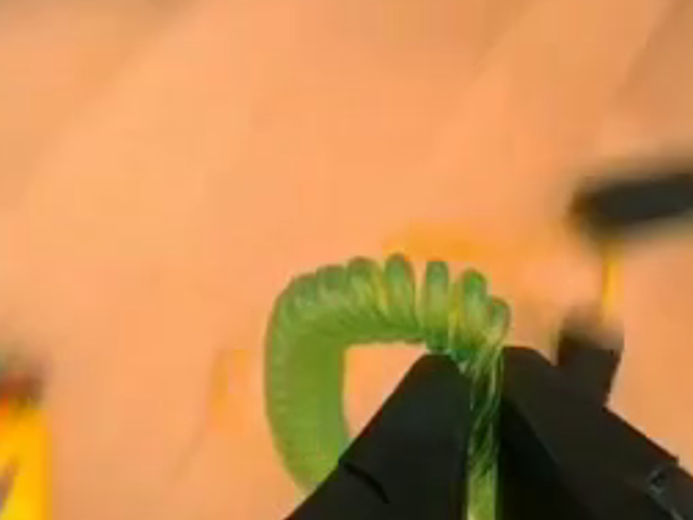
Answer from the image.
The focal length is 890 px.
In the real scene, pixel (488,248) and pixel (559,114) are separated by 64mm, point to point.
In the real scene, pixel (614,100) and pixel (378,56) are separated by 94mm, point to point.
In the real scene, pixel (23,309) and pixel (644,23) are separated by 255mm, point to point.
